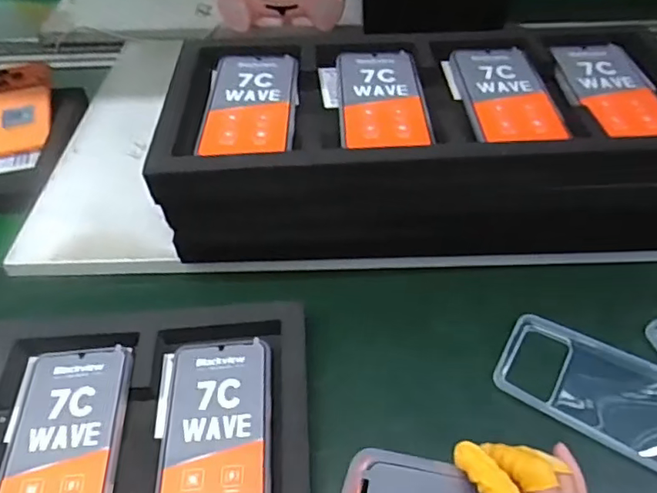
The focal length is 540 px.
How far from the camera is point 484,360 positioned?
0.45 m

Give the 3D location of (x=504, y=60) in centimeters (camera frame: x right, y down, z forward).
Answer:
(17.4, -18.4, 52.5)

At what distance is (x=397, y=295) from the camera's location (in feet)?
1.63

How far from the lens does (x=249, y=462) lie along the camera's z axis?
0.39m

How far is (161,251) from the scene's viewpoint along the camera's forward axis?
1.745ft

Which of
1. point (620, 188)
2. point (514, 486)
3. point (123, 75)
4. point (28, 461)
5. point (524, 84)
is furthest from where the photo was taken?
point (123, 75)

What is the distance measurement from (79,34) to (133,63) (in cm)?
13.9

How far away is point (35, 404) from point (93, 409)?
1.83 inches

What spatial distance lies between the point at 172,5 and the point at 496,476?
912mm

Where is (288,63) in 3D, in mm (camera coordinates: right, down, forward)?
(-39, -181, 532)

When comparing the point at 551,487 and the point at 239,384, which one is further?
the point at 239,384

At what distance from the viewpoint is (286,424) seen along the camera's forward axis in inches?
15.41

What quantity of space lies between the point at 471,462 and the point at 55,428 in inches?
12.07

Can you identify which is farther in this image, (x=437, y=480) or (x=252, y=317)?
(x=252, y=317)

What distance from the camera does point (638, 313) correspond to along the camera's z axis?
471 mm

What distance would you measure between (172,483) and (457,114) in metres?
0.37

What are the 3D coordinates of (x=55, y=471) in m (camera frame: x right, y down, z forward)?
(-0.194, 0.159, 0.387)

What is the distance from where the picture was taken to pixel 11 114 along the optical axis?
0.70 metres

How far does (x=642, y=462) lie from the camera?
1.313 ft

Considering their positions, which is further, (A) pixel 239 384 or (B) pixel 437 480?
(A) pixel 239 384

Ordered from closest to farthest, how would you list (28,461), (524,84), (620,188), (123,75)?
1. (28,461)
2. (620,188)
3. (524,84)
4. (123,75)

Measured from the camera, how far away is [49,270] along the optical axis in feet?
1.71

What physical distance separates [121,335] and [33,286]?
0.19 metres
